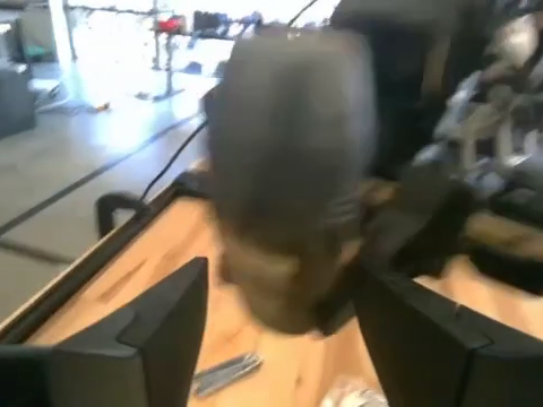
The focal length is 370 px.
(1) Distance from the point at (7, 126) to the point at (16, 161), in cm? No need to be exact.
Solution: 61 centimeters
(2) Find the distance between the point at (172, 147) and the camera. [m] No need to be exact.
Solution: 3.21 meters
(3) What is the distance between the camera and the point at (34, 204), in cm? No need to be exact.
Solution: 220 centimeters
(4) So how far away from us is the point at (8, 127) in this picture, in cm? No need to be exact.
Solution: 306 centimeters
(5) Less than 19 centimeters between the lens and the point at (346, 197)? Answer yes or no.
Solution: Yes
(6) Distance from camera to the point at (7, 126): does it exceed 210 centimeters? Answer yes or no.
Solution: Yes
